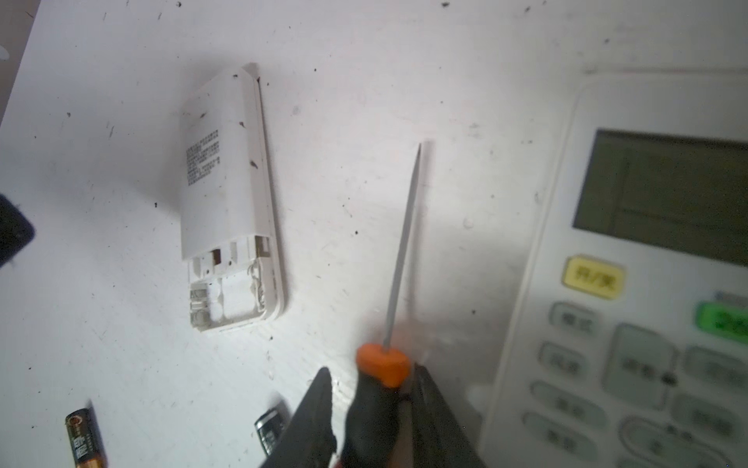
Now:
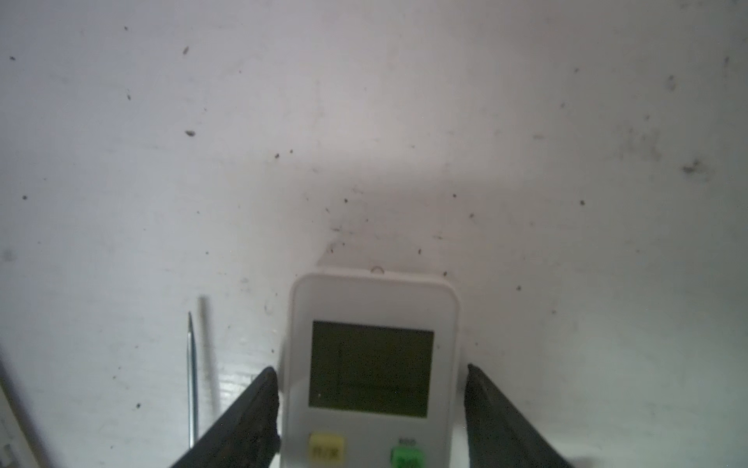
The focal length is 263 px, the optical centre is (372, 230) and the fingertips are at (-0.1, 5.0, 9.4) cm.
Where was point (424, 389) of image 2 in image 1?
out of view
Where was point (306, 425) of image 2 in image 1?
[566, 247]
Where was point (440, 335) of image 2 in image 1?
out of view
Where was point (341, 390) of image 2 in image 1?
[620, 217]
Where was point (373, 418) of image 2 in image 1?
[673, 256]
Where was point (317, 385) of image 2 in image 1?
[587, 205]
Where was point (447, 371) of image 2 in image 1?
out of view
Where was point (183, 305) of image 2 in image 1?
[410, 148]
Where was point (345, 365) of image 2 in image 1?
[630, 188]
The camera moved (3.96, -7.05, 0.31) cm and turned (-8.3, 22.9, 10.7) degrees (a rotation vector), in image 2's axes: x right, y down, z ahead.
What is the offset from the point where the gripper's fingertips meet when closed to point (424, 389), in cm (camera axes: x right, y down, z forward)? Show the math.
Same point in image 1: out of view, so can't triangulate
Depth ≈ 8.4 cm
Right of the camera ≈ 1.6 cm
Down from the camera ≈ 4.8 cm
Offset = (right, down, depth) - fingertips = (1.6, 4.8, 8.4) - (-0.1, 5.0, 9.4) = (1.7, -0.2, -1.0) cm
Would closing now pinch that exact spot? yes
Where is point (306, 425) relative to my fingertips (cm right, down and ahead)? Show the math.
Same point in image 1: (566, 247)
Lens distortion: small
With the camera's turn undone = (566, 247) rotated by (8.3, -22.9, -10.7) degrees = (433, 187)
Parallax in y = 187 - 425 = -238 px
Pixels from centre = 187 - 230 = -43 px
Depth = (focal length · move down - pixels from centre · move ahead) / parallax = (263 · (-7.05) - (-43) · 0.31) / (-238) = (-1854.15 - (-13.33)) / (-238) = -1840.82 / (-238) = 7.7 cm
Right of the camera ≈ -2.0 cm
Down from the camera ≈ 5.4 cm
Offset = (right, down, depth) - fingertips = (-2.0, 5.4, 7.7) - (-0.1, 5.0, 9.4) = (-1.9, 0.4, -1.7) cm
Would closing now pinch that exact spot? yes
